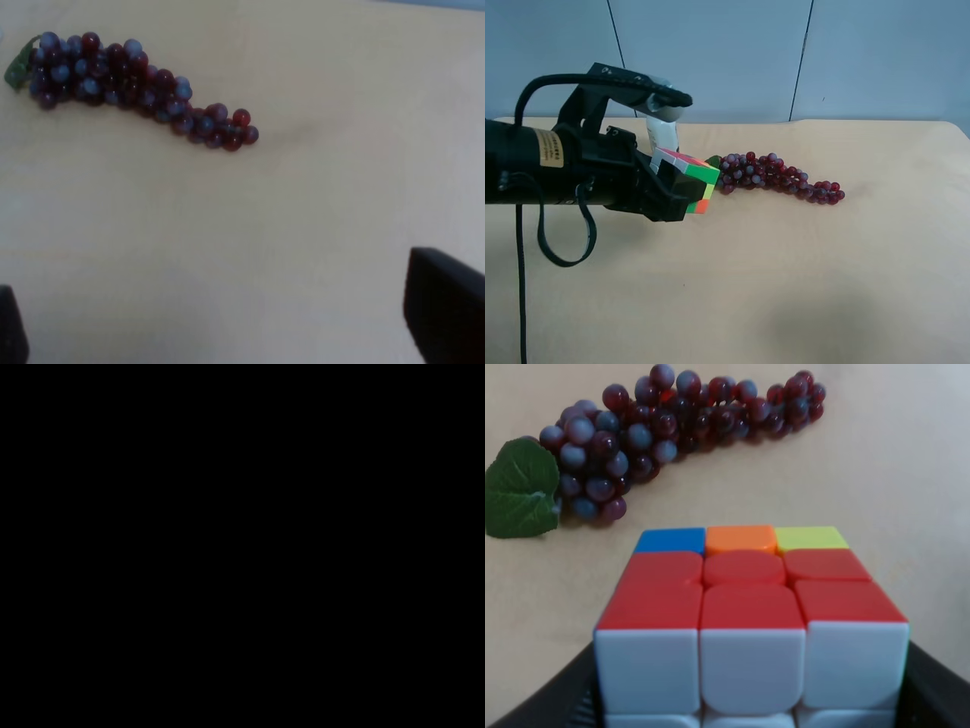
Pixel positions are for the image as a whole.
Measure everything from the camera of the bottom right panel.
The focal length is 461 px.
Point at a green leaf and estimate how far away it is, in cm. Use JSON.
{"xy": [518, 490], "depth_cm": 29.6}
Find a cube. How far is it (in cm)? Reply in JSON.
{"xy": [751, 621], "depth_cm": 8.1}
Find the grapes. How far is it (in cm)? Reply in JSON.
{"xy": [682, 425], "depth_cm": 35.2}
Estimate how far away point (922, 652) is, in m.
0.108
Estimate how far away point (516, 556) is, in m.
0.313
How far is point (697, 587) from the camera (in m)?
0.092
